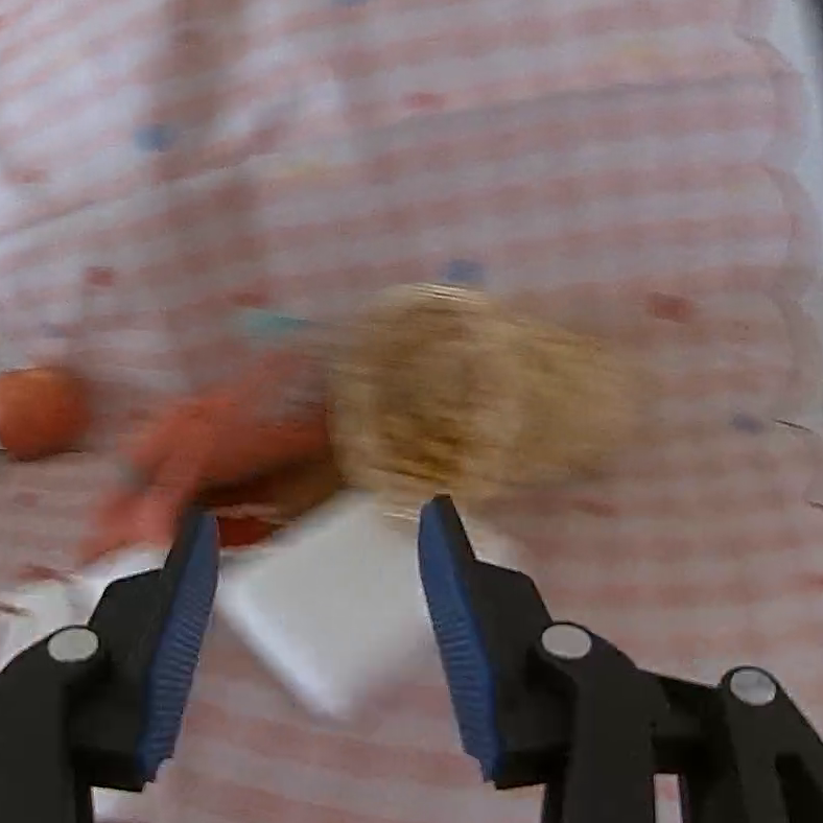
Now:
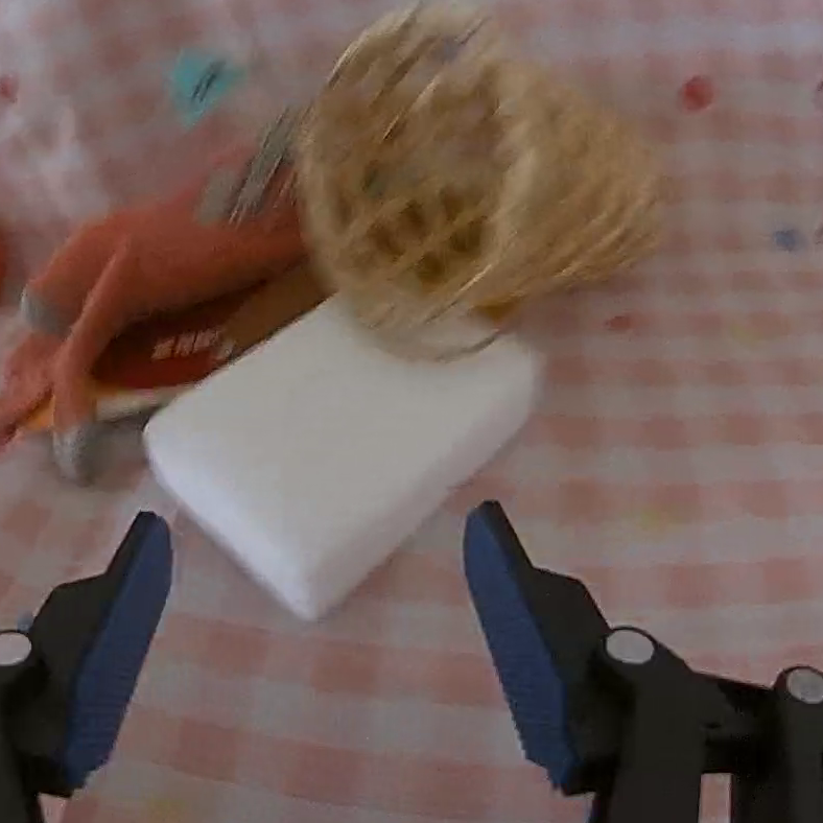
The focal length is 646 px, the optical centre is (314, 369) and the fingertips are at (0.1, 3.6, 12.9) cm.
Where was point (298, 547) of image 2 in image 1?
[326, 665]
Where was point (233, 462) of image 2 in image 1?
[280, 602]
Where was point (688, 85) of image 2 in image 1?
[664, 300]
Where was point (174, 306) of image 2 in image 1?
[239, 479]
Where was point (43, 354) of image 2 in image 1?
[127, 506]
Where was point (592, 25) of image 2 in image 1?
[584, 254]
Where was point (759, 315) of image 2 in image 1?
[709, 497]
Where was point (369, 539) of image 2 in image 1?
[380, 661]
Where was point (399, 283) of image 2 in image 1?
[406, 485]
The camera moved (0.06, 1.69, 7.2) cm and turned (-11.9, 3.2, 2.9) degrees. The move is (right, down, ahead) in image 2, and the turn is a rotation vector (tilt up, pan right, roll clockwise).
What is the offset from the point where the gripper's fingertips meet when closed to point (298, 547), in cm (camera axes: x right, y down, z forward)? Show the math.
Same point in image 1: (326, 665)
Lens distortion: too large to triangulate
Depth by eye ≈ 14.2 cm
Right of the camera = (x - centre x) * depth / focal length = (298 - 314) * 14.2 / 646 = -0.4 cm
Down from the camera = (y - centre y) * depth / focal length = (547 - 369) * 14.2 / 646 = 3.9 cm
From the fingertips = (right, down, depth) - fingertips = (-0.4, 3.9, 14.2) - (0.1, 3.6, 12.9) = (-0.5, 0.3, 1.3) cm
Between the fingers? maybe
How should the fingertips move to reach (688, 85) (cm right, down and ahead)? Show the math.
Same point in image 1: (664, 300)
Lens distortion: too large to triangulate
Depth by eye ≈ 23.2 cm
Right of the camera ≈ 16.7 cm
Down from the camera ≈ -12.7 cm
From the fingertips = (right, down, depth) - fingertips = (16.7, -12.7, 23.2) - (0.1, 3.6, 12.9) = (16.6, -16.3, 10.3) cm
Between the fingers? no
